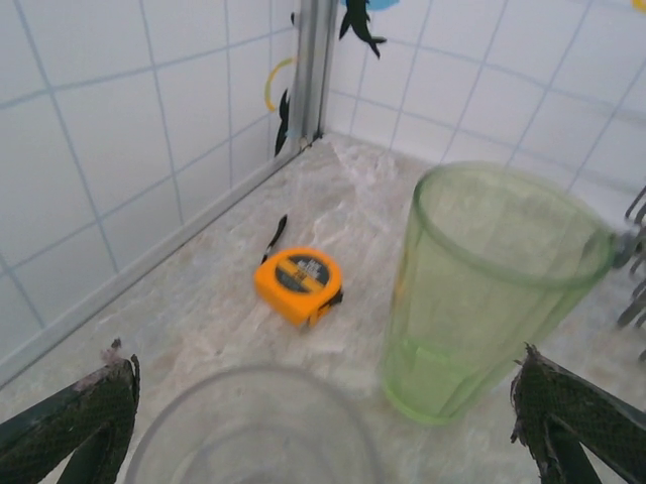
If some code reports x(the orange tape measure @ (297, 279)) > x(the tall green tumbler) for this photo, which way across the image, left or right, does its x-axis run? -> Left.
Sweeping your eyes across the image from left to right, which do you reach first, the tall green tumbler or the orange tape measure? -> The orange tape measure.
